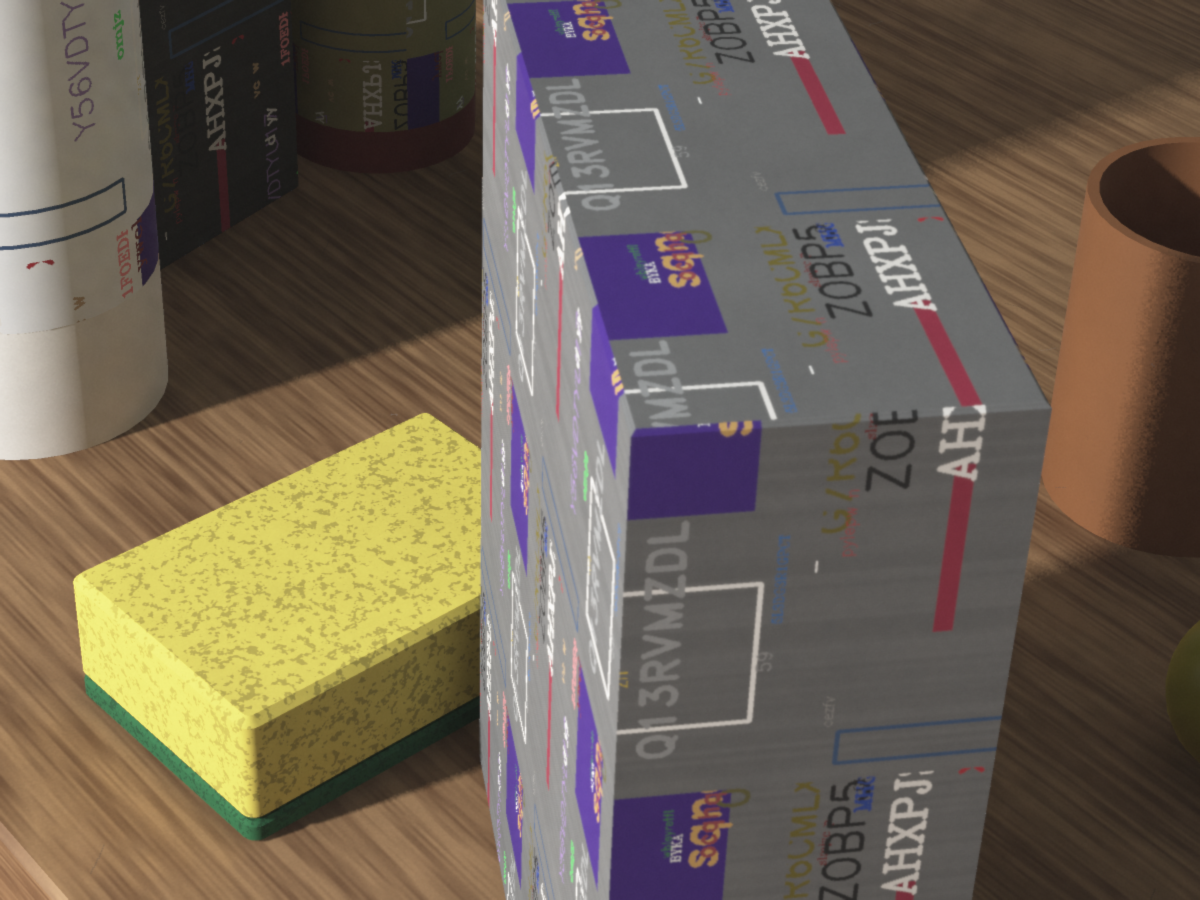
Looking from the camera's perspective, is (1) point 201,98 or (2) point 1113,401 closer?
(2) point 1113,401

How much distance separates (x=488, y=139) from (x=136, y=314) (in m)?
0.219

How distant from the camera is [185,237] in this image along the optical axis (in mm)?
763

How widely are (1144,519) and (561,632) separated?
0.271 meters

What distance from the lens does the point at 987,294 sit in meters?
0.375

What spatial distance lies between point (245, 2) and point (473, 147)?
10.8cm

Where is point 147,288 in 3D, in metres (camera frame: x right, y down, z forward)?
(-0.122, -0.043, 0.680)

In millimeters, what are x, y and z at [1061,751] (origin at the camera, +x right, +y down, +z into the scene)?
(109, 71, 597)

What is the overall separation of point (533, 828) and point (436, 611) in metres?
0.096

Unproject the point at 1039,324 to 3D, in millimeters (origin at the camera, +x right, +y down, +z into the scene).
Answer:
(130, -37, 751)

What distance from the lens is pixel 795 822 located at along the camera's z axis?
39.1cm

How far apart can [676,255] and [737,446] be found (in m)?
0.045

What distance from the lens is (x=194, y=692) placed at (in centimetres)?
55.4

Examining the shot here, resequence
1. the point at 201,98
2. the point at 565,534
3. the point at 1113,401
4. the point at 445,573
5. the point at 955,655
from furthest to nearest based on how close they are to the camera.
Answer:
1. the point at 201,98
2. the point at 1113,401
3. the point at 445,573
4. the point at 565,534
5. the point at 955,655

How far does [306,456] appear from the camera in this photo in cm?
68.4

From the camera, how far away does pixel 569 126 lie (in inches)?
16.27

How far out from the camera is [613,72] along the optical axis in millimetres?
430

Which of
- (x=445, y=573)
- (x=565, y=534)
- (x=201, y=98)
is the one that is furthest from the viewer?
(x=201, y=98)

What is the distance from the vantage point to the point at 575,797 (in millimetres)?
425

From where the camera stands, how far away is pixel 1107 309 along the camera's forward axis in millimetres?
634

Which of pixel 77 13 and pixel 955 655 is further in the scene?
pixel 77 13

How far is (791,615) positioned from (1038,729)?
25.2 cm
